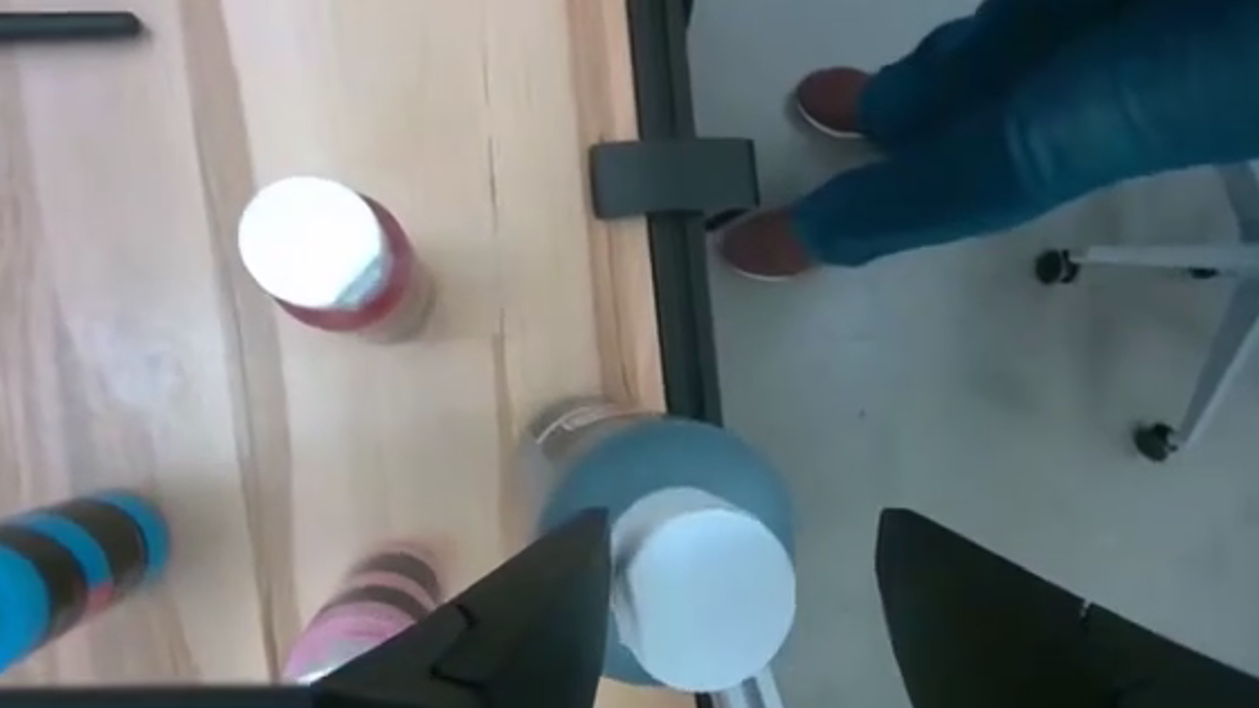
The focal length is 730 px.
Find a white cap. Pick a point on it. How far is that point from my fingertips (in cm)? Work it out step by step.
Where the fingertips would meet: pixel (760, 532), depth ≈ 11.0 cm
White cap: pixel (704, 585), depth ≈ 10.5 cm
Forward = object depth - fingertip depth = 10.5 - 11.0 = -0.5 cm
Right of the fingertips ≈ -0.8 cm
Down from the fingertips ≈ 0.7 cm
Distance = sqrt(forward^2 + right^2 + down^2) = sqrt((-0.5)^2 + (-0.8)^2 + 0.7^2) = 1.2 cm
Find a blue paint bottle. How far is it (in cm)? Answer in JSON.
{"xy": [691, 491], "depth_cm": 11.8}
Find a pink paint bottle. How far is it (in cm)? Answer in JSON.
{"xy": [324, 250], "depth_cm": 14.8}
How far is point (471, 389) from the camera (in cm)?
25.1
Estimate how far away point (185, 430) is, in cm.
23.0
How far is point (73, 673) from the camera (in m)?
0.23
